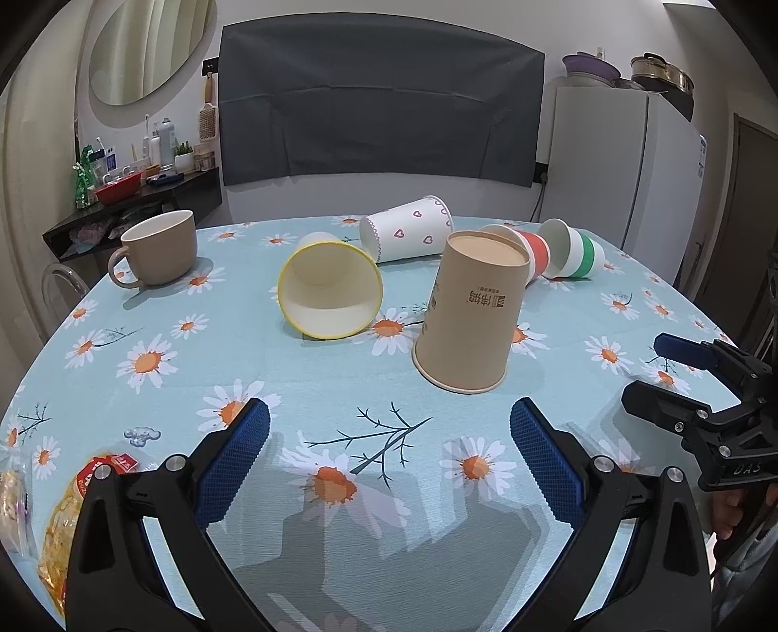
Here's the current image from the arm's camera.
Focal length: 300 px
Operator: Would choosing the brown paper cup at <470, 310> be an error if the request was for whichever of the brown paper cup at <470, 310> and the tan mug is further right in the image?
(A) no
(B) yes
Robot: A
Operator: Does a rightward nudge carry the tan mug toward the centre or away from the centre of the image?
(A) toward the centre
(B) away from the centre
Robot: A
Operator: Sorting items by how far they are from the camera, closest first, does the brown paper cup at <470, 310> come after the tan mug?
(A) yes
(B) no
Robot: B
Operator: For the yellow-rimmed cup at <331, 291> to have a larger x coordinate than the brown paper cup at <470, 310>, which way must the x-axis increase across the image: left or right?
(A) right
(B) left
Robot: B
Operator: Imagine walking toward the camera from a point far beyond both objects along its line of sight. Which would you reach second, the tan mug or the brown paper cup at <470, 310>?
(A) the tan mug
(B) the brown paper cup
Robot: B
